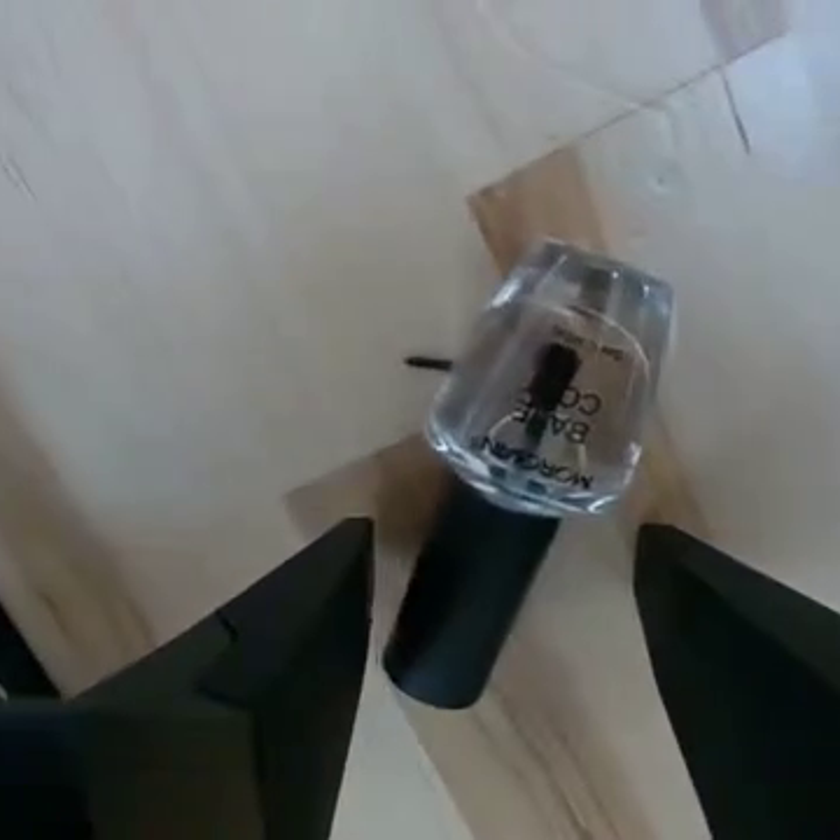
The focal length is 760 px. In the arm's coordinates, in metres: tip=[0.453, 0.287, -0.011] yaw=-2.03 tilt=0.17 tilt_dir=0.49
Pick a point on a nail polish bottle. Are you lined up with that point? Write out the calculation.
Nail polish bottle: at (533, 444)
Where the gripper would land: (509, 551)
Gap right in the image ≈ 0.003 m
Gap up in the image ≈ 0.021 m
Image right, in the arm's axes = (cos(yaw), sin(yaw)) = (cos(-2.03), sin(-2.03)) = (-0.443, -0.896)
Image up, in the arm's axes = (-sin(yaw), cos(yaw)) = (0.896, -0.443)
Move = gap right × image right + gap up × image up = 0.003 × (-0.443, -0.896) + 0.021 × (0.896, -0.443) = (0.017, -0.012) m
Target = tip + move = (0.453, 0.287) + (0.017, -0.012) = (0.470, 0.275) m
Distance to move = √(0.017² + (-0.012)²) = 0.021 m
Lined up (within 0.02 m)? 0.021 ≥ 0.02, so no
